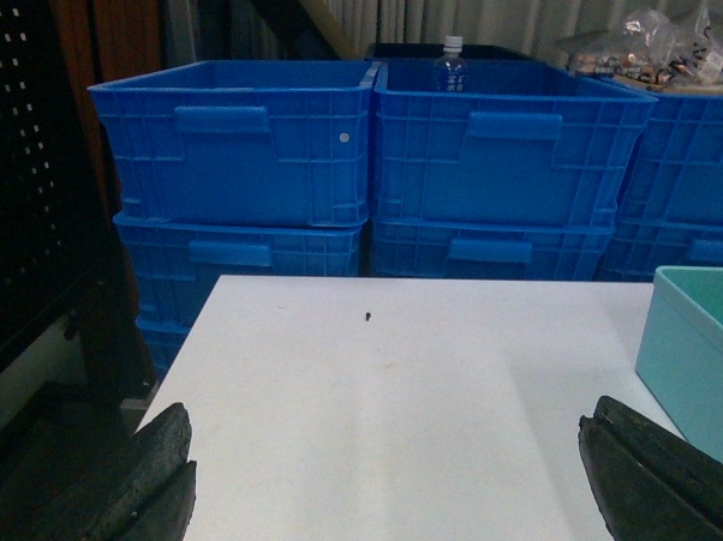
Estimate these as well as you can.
(1) Measure the sideways offset of the box located at column 687, row 347 from the jaws. (Unit: mm)
Solution: 248 mm right, roughly.
(2) Tell me whether the jaws would still fall short of the box located at column 687, row 347 once pushed 400 mm along their axis. Write 1 for yes and 0 for no.
Solution: 0
